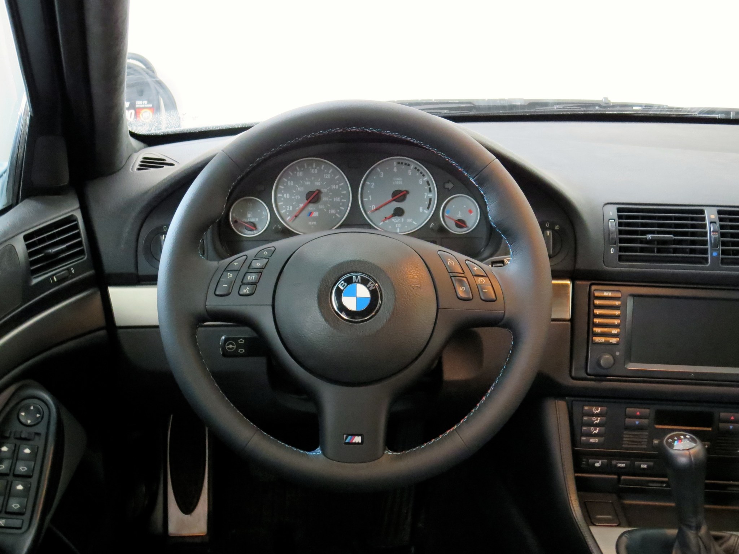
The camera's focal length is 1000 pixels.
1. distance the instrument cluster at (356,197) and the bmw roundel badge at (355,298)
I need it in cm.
approximately 25.6 centimeters
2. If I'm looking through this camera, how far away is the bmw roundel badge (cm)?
approximately 94.2 centimeters
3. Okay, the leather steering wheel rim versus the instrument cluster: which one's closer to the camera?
the leather steering wheel rim
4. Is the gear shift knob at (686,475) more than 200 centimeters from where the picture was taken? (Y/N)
N
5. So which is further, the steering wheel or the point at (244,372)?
the point at (244,372)
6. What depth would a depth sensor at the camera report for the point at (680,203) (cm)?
approximately 116.5 centimeters
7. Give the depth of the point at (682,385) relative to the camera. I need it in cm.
approximately 118.3 centimeters
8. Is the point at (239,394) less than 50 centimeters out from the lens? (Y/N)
N
